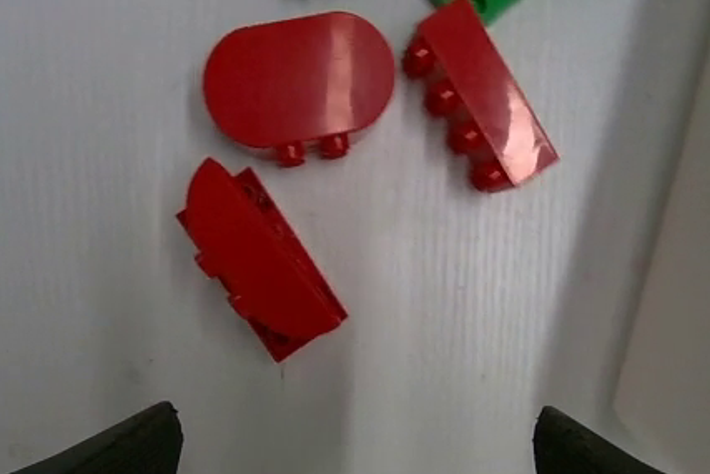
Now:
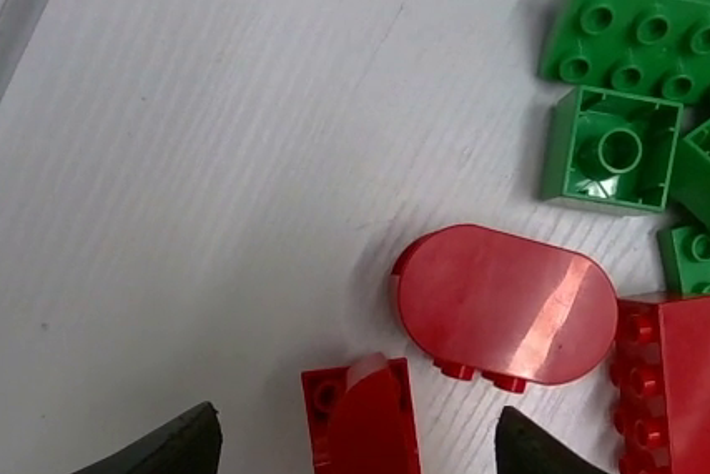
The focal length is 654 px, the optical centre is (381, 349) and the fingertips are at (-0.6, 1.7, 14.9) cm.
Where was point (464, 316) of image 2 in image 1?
[267, 104]
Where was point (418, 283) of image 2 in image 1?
[218, 94]
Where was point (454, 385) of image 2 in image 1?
[307, 178]
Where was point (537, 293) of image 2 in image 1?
[317, 59]
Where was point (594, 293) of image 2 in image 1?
[359, 37]
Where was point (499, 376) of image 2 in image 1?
[321, 140]
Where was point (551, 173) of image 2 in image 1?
out of view
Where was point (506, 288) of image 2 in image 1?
[289, 66]
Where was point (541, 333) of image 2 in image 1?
[336, 90]
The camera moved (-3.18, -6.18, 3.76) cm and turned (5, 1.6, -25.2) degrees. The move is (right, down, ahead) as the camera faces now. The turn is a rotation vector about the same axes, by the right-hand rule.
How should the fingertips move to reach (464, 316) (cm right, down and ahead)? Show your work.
Same point in image 1: (267, 104)
Lens distortion: small
Corrected for the turn = (267, 104) rotated by (-5, -1.6, 25.2) degrees = (353, 137)
Parallax in y = 137 - 316 = -179 px
Pixels from centre = 137 - 349 = -212 px
Depth = (focal length · move down - pixels from centre · move ahead) / parallax = (654 · (-6.18) - (-212) · 3.76) / (-179) = (-4041.72 - (-797.12)) / (-179) = -3244.6 / (-179) = 18.1 cm
Right of the camera = (x - centre x) · depth / focal length = (464 - 381) · 18.1 / 654 = 2.3 cm
Down from the camera = (y - centre y) · depth / focal length = (316 - 349) · 18.1 / 654 = -0.9 cm
Offset = (right, down, depth) - fingertips = (2.3, -0.9, 18.1) - (-0.6, 1.7, 14.9) = (2.9, -2.6, 3.2) cm
Would closing now pinch that exact spot? no
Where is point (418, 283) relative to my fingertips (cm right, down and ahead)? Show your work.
Same point in image 1: (218, 94)
Lens distortion: small
Corrected for the turn = (218, 94) rotated by (-5, -1.6, 25.2) degrees = (314, 108)
Parallax in y = 108 - 283 = -175 px
Pixels from centre = 108 - 349 = -241 px
Depth = (focal length · move down - pixels from centre · move ahead) / parallax = (654 · (-6.18) - (-241) · 3.76) / (-175) = (-4041.72 - (-906.16)) / (-175) = -3135.56 / (-175) = 17.9 cm
Right of the camera = (x - centre x) · depth / focal length = (418 - 381) · 17.9 / 654 = 1.0 cm
Down from the camera = (y - centre y) · depth / focal length = (283 - 349) · 17.9 / 654 = -1.8 cm
Offset = (right, down, depth) - fingertips = (1.0, -1.8, 17.9) - (-0.6, 1.7, 14.9) = (1.6, -3.5, 3.0) cm
Would closing now pinch that exact spot? no
